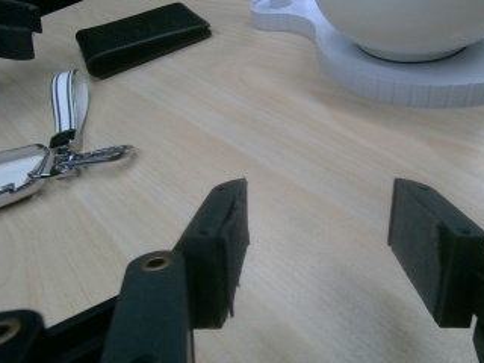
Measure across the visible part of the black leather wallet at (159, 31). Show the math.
Real size ≈ 11.0 cm
Edges: (83, 57), (201, 18)
Size in pixels = √((201 − 83)² + (57 − 18)²) = 124 px
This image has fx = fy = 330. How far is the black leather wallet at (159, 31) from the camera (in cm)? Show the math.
Distance from the camera = focal length × real size ÷ size in pixels = 330 × 11.0 ÷ 124 = 29.3 cm
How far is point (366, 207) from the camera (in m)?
0.150
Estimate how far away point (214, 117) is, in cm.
21.9
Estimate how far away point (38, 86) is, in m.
0.291
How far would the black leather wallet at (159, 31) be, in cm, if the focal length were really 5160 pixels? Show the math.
Distance from the camera = focal length × real size ÷ size in pixels = 5160 × 11.0 ÷ 124 = 457.7 cm
